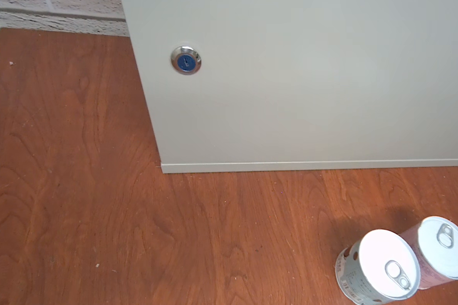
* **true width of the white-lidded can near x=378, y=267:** 96 mm.
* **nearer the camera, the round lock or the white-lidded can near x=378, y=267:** The round lock.
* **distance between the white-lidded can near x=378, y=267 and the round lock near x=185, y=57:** 284 mm.
